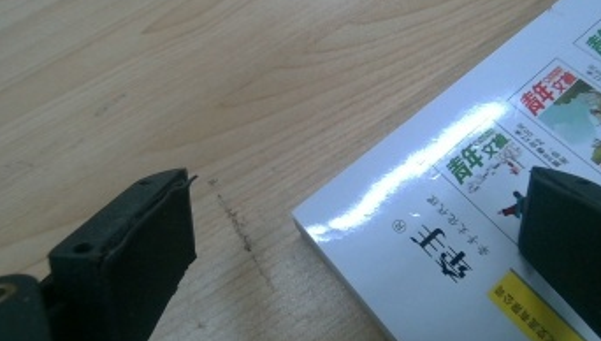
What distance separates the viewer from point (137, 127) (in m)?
0.147

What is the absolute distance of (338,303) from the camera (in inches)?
4.48

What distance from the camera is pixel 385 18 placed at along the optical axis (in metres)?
0.154

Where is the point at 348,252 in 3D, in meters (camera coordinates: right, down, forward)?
(0.013, 0.022, 0.101)

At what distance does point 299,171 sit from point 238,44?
0.063 m

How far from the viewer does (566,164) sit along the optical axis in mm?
104

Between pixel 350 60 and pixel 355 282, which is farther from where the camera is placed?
pixel 350 60

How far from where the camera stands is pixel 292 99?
144 mm

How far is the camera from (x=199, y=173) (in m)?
0.136

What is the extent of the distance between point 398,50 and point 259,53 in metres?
0.055

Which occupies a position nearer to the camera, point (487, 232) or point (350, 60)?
point (487, 232)

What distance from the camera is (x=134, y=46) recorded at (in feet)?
0.536

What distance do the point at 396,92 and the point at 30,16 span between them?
169 millimetres

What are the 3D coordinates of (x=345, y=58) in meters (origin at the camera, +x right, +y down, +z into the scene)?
(0.018, -0.044, 0.148)

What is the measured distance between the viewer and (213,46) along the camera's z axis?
15.8 cm

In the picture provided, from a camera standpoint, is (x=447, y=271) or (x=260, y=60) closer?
(x=447, y=271)

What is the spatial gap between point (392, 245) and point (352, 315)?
27 millimetres

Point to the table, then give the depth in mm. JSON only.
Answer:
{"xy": [232, 65], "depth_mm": 153}
